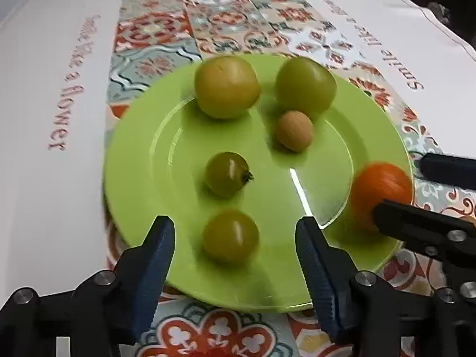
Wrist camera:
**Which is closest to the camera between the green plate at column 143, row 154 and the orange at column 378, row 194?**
the orange

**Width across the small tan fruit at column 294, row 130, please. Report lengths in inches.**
approximately 1.1 inches

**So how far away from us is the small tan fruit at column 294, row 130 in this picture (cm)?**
approximately 20.0 centimeters

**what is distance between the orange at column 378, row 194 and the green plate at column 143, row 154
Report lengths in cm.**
approximately 15.3 centimeters

